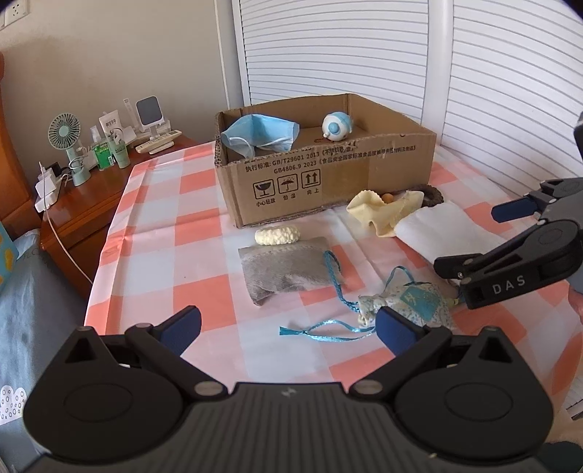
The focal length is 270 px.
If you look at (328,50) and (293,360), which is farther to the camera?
(328,50)

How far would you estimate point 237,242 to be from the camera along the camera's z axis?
0.280 meters

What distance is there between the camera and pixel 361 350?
182 millimetres

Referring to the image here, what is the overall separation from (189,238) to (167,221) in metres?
0.053

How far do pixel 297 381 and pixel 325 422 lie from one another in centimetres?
13.4

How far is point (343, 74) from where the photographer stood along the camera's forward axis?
60.1 centimetres

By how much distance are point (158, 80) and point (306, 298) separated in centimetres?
95.3

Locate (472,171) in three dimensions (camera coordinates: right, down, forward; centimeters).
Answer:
(29.7, -11.9, 35.7)

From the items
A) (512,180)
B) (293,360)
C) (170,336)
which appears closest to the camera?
(170,336)

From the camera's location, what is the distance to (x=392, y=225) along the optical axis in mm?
252

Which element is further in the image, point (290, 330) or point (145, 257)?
point (145, 257)

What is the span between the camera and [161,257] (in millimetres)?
269

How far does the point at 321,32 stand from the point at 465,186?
56.6 centimetres

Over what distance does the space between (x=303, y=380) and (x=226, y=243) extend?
0.532 ft

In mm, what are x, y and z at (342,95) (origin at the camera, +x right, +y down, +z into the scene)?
(101, -283, 453)

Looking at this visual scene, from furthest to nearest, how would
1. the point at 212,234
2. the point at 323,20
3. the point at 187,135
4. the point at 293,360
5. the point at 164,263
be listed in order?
the point at 187,135 > the point at 323,20 > the point at 212,234 > the point at 164,263 > the point at 293,360

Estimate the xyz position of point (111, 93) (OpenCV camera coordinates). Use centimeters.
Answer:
(-60.1, -51.1, 66.7)

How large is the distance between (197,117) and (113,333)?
964mm

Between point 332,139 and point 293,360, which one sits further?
point 332,139

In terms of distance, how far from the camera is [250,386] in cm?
6.0

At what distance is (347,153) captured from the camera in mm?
262

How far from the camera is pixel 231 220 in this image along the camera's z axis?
0.305 meters

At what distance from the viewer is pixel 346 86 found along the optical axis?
0.617 metres
